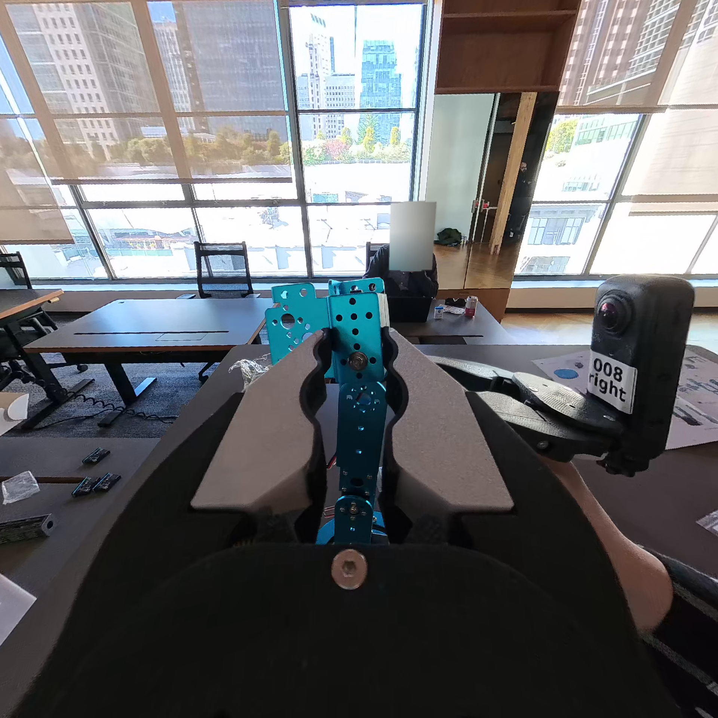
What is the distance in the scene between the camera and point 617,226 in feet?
11.119

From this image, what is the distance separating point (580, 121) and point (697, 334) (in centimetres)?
243.9

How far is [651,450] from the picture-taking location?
182 mm

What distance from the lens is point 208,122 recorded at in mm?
2935

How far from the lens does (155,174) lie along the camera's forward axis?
3167 millimetres

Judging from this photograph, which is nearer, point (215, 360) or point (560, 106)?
point (215, 360)

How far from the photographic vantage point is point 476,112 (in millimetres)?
2405

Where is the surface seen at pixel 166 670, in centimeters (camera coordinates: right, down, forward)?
(-2.6, 4.2, 4.0)

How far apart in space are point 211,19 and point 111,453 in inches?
141.62

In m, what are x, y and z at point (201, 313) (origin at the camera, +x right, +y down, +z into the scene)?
(-1.055, -0.305, 2.020)

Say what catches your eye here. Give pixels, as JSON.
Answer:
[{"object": "forearm", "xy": [621, 563]}, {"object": "person", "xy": [399, 276]}]

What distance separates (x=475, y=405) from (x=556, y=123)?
405.4 cm

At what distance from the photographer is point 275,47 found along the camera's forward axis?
264.6 cm

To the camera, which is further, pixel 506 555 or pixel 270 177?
pixel 270 177

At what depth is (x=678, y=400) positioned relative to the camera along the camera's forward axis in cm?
57.7

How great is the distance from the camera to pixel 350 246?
3.542m

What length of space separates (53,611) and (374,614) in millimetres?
477

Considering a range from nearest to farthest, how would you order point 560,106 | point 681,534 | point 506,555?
point 506,555, point 681,534, point 560,106
